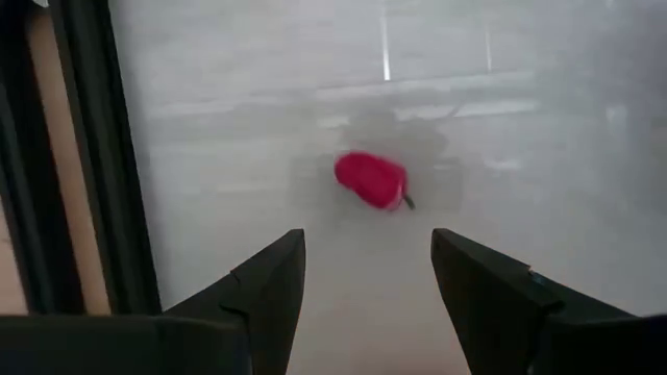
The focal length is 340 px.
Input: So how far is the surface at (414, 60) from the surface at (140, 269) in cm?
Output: 20.0 centimetres
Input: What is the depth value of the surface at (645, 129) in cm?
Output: 17.4 centimetres
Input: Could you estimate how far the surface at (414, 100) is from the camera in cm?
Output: 18.2 centimetres
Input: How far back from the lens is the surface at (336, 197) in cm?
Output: 19.4 centimetres
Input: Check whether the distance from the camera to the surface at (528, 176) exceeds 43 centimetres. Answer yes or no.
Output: no
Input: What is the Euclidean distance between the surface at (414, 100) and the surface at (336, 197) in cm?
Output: 6.8 centimetres
